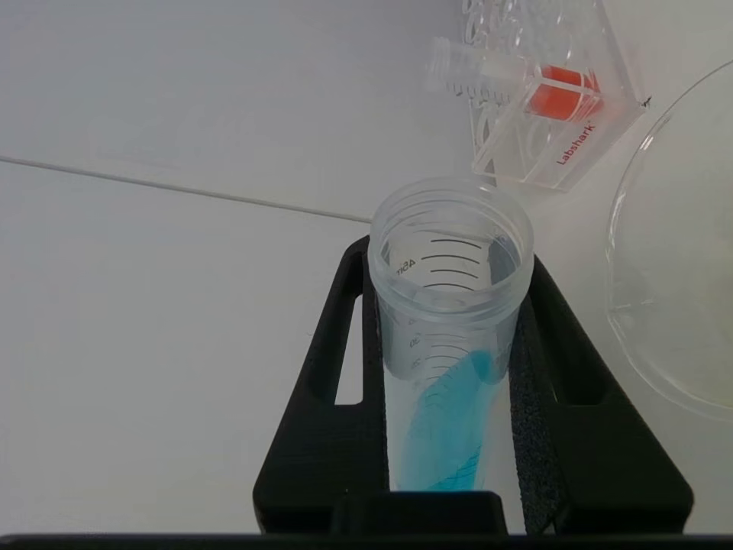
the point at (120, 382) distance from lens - 328mm
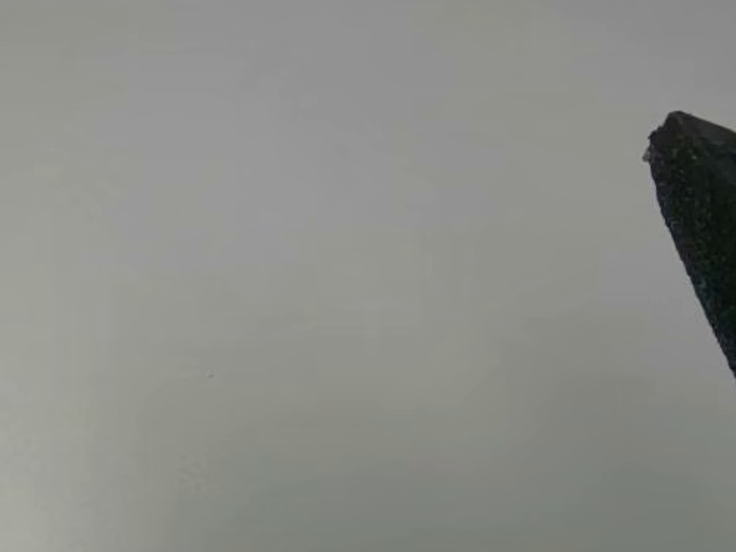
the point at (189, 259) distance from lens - 280mm
